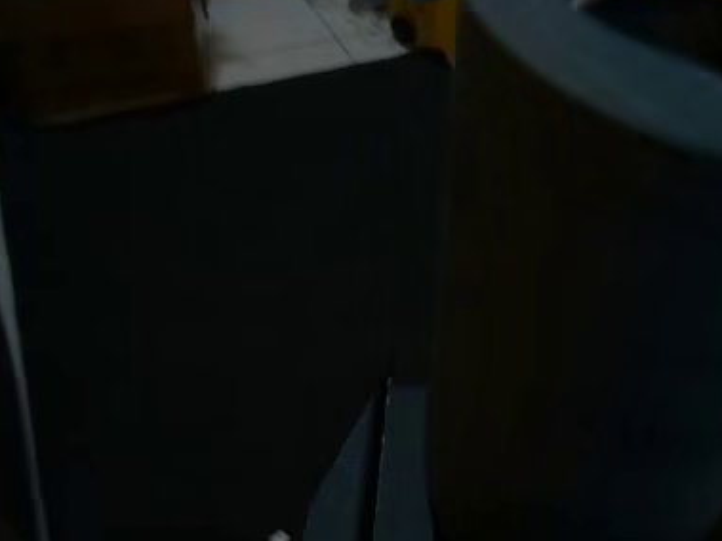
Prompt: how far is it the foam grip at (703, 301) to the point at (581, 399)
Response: Around 1.4 centimeters.

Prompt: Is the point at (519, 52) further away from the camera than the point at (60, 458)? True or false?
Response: False.

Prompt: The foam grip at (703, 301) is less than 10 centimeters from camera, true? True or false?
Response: True.

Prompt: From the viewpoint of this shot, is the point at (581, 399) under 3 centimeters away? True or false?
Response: False.

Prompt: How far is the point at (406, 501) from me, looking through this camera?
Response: Around 7.2 centimeters.

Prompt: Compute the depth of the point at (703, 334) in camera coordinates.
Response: Around 5.5 centimeters.

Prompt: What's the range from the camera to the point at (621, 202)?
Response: Around 5.0 centimeters.

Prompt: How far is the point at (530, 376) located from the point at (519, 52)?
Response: Around 2.8 centimeters.

